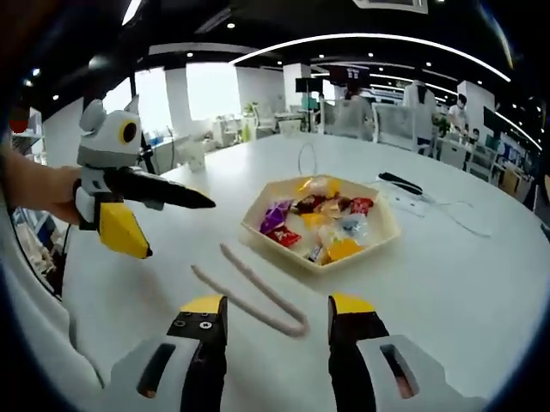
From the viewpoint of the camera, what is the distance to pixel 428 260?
17.5 cm

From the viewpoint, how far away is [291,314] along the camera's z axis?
0.492 ft

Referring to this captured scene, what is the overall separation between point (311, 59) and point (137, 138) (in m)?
6.505

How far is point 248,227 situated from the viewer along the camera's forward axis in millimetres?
216

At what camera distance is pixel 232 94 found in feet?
14.718

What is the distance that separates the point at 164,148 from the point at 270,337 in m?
2.254

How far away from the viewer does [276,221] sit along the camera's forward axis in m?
0.233

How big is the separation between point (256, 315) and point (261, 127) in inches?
150.21

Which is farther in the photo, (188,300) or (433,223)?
(433,223)

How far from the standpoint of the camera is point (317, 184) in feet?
0.936

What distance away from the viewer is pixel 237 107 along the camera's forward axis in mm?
4772

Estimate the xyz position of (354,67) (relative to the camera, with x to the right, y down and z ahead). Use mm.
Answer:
(1087, -2086, 1810)

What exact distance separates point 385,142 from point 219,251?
181.8 cm

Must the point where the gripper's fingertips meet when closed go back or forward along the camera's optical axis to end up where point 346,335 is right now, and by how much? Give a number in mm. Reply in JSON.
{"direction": "back", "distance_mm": 63}

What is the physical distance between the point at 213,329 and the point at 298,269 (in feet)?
0.455

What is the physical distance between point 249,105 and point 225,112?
1.557 m

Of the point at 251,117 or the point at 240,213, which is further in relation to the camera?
the point at 251,117

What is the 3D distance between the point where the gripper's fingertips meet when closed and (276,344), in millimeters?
59

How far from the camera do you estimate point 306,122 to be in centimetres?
375.5

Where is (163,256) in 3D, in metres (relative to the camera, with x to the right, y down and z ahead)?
(-0.166, 0.063, 0.220)

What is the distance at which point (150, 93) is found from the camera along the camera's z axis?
286.3 centimetres

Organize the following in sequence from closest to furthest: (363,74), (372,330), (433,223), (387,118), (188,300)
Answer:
(372,330)
(188,300)
(433,223)
(387,118)
(363,74)

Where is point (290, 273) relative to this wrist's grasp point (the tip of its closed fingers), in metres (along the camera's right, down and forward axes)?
(0.002, 0.012, 0.065)

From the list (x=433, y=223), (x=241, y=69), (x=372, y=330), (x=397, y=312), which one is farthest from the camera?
(x=241, y=69)

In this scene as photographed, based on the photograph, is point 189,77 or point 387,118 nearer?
point 387,118

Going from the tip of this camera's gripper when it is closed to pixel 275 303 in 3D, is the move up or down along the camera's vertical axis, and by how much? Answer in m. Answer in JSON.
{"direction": "down", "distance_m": 0.033}

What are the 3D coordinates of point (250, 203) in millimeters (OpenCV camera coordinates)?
(-51, -16, 327)
